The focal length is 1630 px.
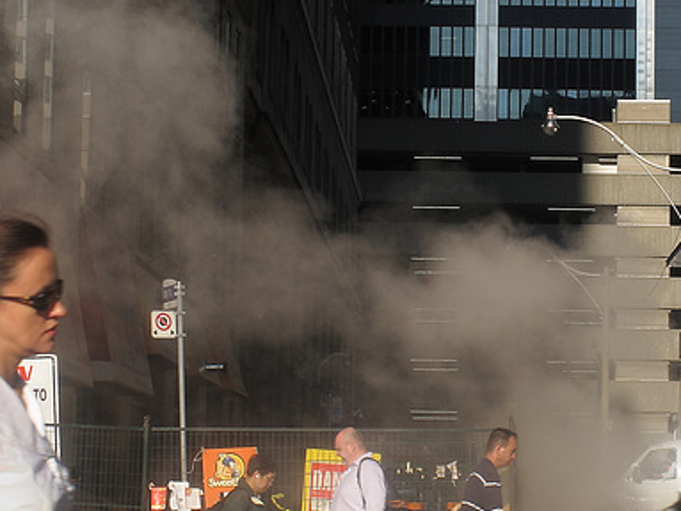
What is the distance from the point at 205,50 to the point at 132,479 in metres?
12.4

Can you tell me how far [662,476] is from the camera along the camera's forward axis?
25.1 metres

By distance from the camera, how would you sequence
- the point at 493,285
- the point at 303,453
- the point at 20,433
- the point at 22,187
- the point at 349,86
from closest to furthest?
the point at 20,433, the point at 303,453, the point at 22,187, the point at 349,86, the point at 493,285

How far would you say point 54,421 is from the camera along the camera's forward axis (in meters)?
9.41

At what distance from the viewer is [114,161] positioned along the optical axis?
66.5 ft

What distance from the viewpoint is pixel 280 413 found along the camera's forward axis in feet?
125

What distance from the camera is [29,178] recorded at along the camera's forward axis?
1590cm

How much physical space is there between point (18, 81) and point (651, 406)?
66.2m

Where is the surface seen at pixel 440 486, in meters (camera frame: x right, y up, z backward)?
(0.72, -1.67, -11.80)

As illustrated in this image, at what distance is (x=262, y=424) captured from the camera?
116ft

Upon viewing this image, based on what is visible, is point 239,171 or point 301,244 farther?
point 301,244

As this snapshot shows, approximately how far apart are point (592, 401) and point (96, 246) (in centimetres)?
6090

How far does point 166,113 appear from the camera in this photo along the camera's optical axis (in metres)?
22.4

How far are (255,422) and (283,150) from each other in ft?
19.3

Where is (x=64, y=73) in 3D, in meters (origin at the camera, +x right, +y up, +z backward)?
(-2.95, 1.94, -17.61)

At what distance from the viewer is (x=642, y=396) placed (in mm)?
78937

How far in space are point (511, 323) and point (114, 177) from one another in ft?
179

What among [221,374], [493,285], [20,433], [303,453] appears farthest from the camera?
[493,285]

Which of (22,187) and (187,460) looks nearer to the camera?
(187,460)

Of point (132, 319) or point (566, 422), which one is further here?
point (566, 422)

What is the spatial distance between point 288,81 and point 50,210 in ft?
72.2

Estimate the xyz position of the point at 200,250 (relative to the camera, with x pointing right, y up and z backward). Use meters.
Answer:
(-2.17, 0.08, -25.47)

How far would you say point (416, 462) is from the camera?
470 inches
